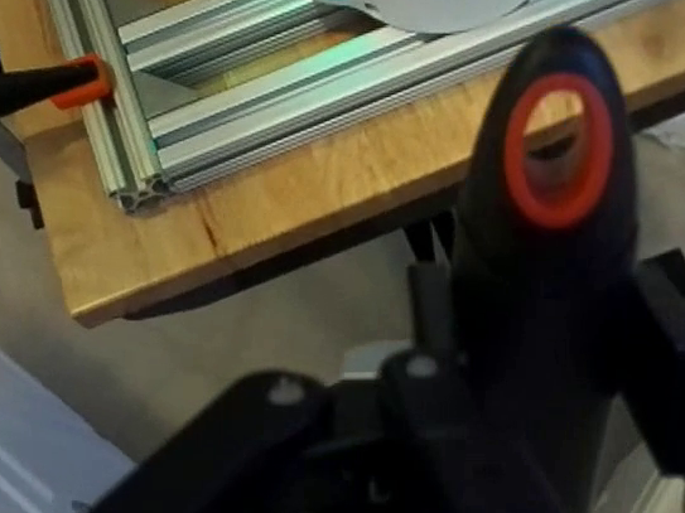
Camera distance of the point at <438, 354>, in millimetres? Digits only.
131
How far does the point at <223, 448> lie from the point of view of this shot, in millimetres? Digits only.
110
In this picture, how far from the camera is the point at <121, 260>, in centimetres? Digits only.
58.6
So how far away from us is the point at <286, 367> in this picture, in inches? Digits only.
58.3
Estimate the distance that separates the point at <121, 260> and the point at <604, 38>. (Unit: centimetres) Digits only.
34.1
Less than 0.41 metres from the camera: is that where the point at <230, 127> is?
Nope.
